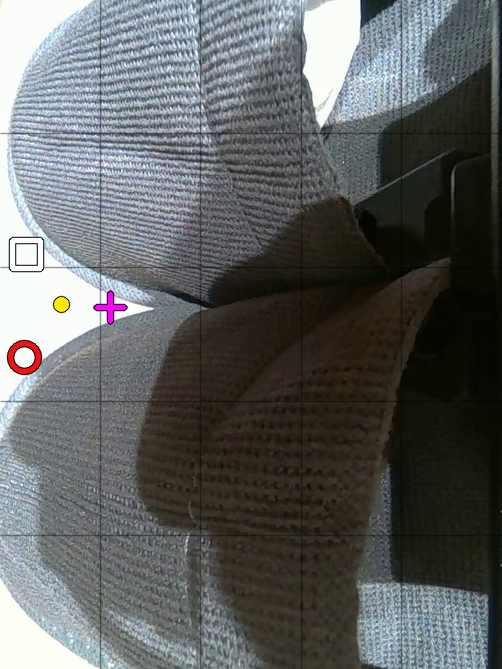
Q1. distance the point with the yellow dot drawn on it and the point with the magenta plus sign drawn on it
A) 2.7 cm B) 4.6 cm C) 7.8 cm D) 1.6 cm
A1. B)

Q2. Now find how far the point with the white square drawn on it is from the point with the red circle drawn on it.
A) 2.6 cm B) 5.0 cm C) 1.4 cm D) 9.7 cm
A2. D)

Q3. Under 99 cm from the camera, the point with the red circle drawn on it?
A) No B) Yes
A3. B)

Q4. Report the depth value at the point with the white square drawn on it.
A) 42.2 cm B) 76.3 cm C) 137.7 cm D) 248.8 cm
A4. A)

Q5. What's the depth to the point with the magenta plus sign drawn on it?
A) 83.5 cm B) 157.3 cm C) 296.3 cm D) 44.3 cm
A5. D)

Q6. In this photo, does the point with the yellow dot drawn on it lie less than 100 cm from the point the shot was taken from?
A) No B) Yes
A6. B)

